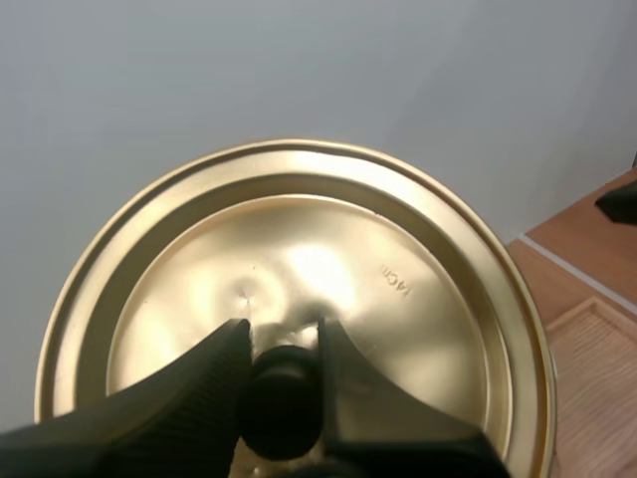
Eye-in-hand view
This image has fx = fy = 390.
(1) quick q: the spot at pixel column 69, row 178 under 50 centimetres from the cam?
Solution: yes
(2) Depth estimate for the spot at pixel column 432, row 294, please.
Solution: 14.2 centimetres
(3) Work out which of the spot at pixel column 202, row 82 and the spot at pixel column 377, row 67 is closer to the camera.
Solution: the spot at pixel column 202, row 82
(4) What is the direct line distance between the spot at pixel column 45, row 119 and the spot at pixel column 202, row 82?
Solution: 11.5 centimetres
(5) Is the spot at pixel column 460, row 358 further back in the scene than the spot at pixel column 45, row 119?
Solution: no
